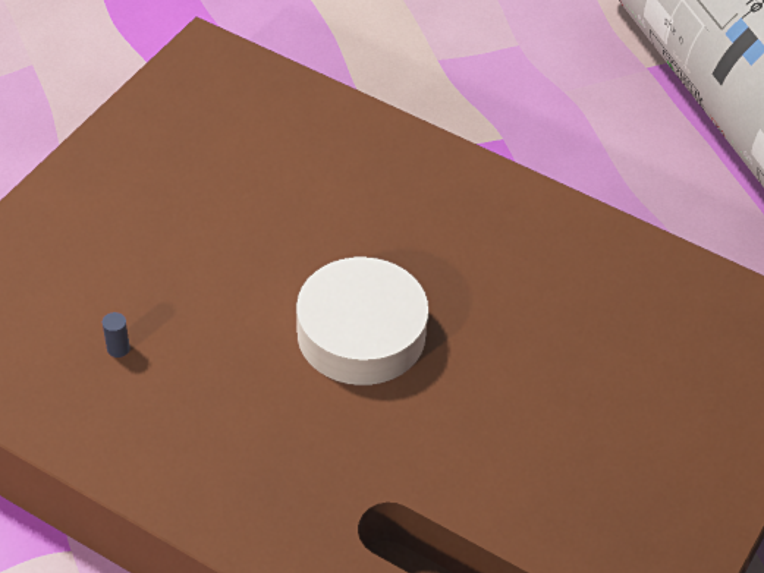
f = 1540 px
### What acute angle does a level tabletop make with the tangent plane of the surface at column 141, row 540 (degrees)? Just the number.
90

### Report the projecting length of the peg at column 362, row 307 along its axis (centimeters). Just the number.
1.0

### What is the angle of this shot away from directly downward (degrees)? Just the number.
40

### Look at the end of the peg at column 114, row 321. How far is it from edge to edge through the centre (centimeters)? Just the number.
0.6

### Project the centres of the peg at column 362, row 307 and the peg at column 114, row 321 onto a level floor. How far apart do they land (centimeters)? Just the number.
6.1

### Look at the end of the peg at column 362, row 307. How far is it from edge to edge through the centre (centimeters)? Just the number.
3.3

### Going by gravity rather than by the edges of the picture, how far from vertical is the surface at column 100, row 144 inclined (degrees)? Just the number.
90

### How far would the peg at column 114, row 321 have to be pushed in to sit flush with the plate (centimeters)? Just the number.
1.1

